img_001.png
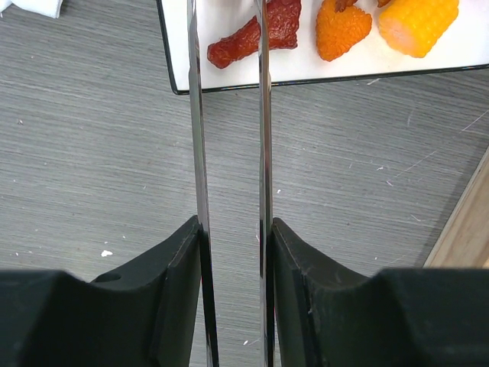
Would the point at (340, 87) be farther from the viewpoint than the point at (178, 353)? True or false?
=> true
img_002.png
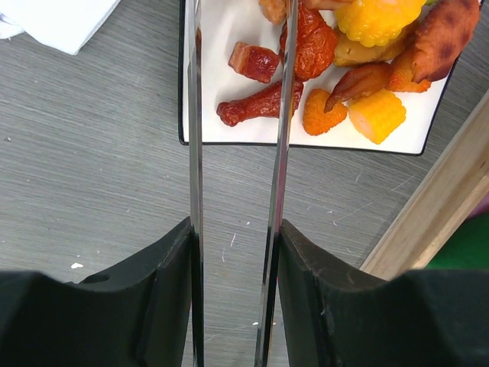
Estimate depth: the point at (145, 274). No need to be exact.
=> 3 inches
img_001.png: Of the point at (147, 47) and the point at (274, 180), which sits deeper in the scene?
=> the point at (274, 180)
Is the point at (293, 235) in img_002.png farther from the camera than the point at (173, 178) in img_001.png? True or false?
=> false
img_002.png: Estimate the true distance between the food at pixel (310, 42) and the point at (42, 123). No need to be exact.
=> 8 inches
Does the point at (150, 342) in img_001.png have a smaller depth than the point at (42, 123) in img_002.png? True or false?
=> true
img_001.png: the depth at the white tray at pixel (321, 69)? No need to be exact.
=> 8 inches
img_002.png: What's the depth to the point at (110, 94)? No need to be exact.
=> 9 inches
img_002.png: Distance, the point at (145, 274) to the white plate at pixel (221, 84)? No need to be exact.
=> 6 inches
